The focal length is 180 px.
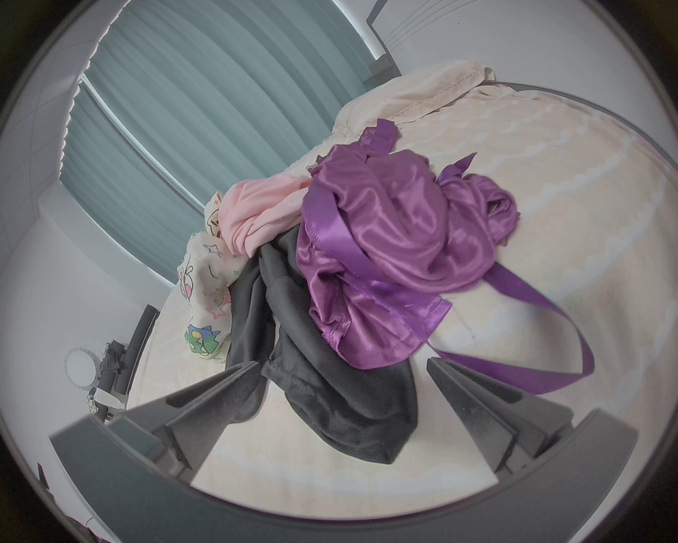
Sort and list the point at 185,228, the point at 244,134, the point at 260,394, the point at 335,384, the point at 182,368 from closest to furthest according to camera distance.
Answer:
the point at 335,384, the point at 260,394, the point at 182,368, the point at 244,134, the point at 185,228

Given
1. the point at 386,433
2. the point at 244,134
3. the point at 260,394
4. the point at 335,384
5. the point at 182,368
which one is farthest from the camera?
the point at 244,134

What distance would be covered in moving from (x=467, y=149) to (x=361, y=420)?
1.055 feet

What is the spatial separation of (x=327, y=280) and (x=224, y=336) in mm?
163

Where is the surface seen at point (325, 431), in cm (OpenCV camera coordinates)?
(-0.8, 10.0, 9.3)

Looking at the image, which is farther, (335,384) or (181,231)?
(181,231)

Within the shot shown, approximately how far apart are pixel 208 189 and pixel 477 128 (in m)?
1.809

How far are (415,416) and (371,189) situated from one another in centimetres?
14.7

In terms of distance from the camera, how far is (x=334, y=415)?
0.315ft

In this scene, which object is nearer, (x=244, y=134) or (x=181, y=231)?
(x=244, y=134)

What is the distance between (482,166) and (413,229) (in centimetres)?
16.1

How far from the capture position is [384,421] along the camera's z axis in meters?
0.085

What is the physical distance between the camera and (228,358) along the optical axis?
0.206 metres

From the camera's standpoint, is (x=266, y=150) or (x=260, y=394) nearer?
(x=260, y=394)

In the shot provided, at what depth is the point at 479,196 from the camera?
10.5 cm

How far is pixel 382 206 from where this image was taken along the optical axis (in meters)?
0.116

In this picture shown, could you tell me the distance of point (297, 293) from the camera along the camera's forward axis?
151 millimetres

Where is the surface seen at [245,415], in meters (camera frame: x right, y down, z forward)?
(-0.092, 0.142, 0.140)

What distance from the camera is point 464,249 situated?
98mm

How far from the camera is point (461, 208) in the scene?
0.106 metres

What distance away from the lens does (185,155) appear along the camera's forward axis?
1.049 m

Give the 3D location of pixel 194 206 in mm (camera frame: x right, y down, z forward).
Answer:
(-1349, -604, 1387)

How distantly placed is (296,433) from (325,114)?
1.504m
